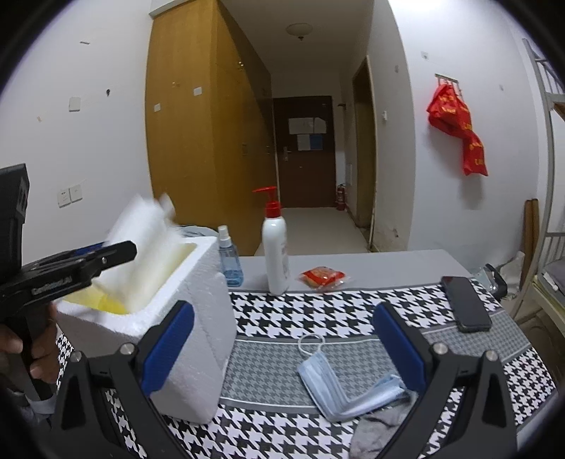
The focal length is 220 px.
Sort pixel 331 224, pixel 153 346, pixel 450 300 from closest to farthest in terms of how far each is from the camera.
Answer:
pixel 153 346 < pixel 450 300 < pixel 331 224

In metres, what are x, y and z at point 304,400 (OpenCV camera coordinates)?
(0.025, 0.188, 0.201)

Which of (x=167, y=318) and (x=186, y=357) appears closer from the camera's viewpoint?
(x=167, y=318)

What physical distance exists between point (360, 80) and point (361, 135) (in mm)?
714

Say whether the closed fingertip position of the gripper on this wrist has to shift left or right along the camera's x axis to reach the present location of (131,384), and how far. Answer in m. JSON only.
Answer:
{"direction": "left", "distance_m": 0.050}

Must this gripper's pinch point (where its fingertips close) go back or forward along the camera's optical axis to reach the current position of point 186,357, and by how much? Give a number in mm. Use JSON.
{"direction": "forward", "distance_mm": 24}

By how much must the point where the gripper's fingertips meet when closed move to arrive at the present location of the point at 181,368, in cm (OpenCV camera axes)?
(-8.5, 7.0, 1.3)

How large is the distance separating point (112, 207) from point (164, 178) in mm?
476

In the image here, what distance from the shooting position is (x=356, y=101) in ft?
7.163

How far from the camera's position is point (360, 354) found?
257 millimetres

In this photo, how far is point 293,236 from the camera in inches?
106.21

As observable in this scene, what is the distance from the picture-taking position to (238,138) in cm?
172.6

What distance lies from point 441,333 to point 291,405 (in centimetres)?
25.3

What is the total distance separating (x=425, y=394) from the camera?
0.139 ft

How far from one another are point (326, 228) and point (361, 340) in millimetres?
2670

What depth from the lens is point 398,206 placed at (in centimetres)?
140.9

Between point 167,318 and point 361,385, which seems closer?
point 167,318

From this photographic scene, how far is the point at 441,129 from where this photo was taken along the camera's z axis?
901mm

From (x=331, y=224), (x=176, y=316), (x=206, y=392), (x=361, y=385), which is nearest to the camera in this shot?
(x=176, y=316)

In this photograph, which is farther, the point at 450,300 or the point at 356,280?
the point at 356,280

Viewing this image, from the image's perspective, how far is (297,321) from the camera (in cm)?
33.5

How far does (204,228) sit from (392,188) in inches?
56.59

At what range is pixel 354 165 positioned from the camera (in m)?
2.788

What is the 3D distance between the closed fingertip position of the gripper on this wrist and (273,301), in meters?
0.270

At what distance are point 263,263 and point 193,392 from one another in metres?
0.389

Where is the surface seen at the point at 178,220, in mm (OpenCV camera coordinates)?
(-802, -153, 1517)

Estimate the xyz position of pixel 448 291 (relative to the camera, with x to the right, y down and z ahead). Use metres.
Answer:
(0.326, 0.101, 0.325)
